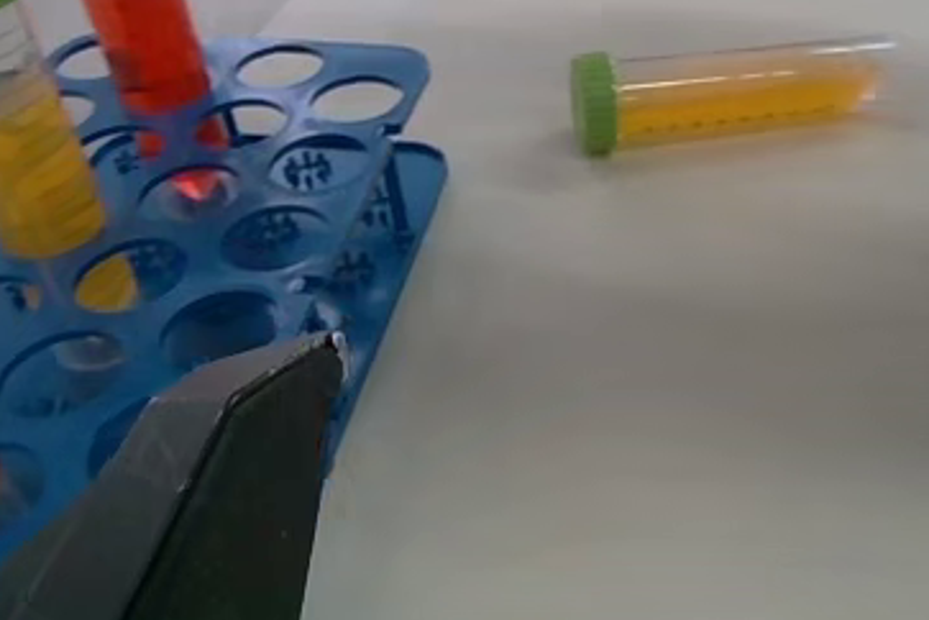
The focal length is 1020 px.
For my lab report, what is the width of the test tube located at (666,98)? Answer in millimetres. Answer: Approximately 30 mm
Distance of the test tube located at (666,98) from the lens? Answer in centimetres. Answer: Approximately 36.1 cm
